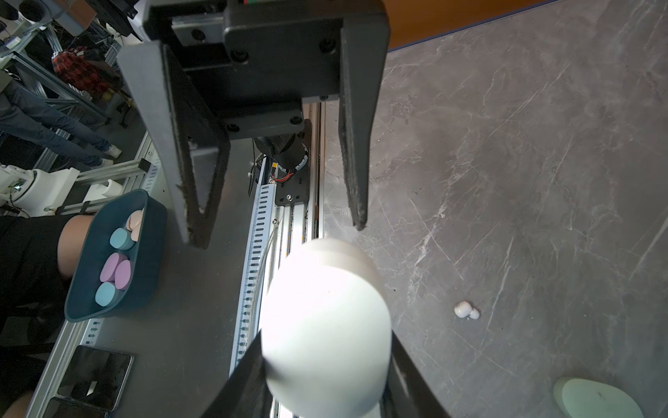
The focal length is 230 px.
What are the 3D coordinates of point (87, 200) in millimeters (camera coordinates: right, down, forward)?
(-685, -3, 671)

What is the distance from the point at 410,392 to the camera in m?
0.06

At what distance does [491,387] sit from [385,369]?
1.001ft

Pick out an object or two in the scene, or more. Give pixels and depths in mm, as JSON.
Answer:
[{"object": "teal tub", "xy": [150, 260], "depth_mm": 468}]

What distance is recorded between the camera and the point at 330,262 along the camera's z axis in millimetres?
69

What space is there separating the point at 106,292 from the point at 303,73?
1.995ft

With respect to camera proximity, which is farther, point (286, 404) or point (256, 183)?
point (256, 183)

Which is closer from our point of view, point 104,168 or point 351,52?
point 351,52

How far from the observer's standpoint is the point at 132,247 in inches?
20.88

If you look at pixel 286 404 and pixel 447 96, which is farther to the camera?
pixel 447 96

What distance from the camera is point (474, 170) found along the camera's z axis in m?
0.38

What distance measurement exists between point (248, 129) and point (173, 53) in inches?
1.95

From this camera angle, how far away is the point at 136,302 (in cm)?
44.0

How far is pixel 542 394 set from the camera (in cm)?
25.7

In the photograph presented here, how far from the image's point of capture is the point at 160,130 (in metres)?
0.09

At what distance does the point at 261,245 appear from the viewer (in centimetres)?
44.1

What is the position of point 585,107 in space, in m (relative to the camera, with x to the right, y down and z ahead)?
(0.407, -0.138, 0.366)

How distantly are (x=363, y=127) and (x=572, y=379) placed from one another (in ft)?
1.12
